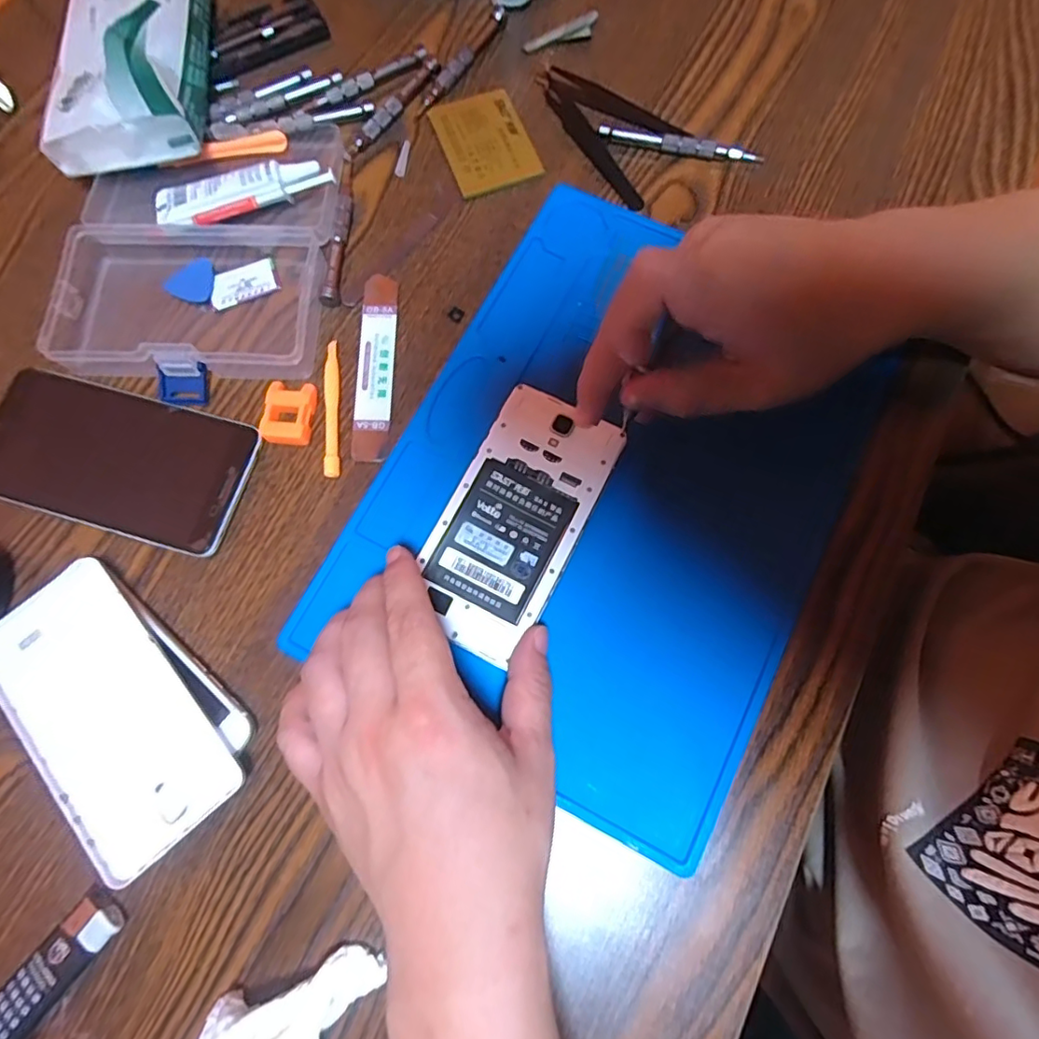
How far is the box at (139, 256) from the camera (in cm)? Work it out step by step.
Edge pixels: (58, 265), (325, 265)
True size across the line of sight: about 16.1 cm
Size in the image = 325 - 58 = 267 px
Focal length: about 570 px
Distance from the camera = focal length * true size / size in the image = 570 * 16.1 / 267 = 34.4 cm
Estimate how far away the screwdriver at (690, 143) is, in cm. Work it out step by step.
Edge pixels: (598, 134), (762, 158)
True size across the line of sight: about 10.5 cm
Size in the image = sqrt((762 - 598)^2 + (158 - 134)^2) = 166 px
Distance from the camera = focal length * true size / size in the image = 570 * 10.5 / 166 = 36.1 cm
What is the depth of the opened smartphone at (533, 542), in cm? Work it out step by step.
Edge pixels: (574, 407), (448, 637)
True size across the line of sight: about 13.8 cm
Size in the image = sqrt((574 - 448)^2 + (637 - 407)^2) = 262 px
Distance from the camera = focal length * true size / size in the image = 570 * 13.8 / 262 = 30.0 cm
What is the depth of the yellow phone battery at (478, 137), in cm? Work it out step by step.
Edge pixels: (465, 97), (504, 188)
True size across the line of sight: about 6.4 cm
Size in the image = sqrt((504 - 465)^2 + (188 - 97)^2) = 99 px
Distance from the camera = focal length * true size / size in the image = 570 * 6.4 / 99 = 36.8 cm
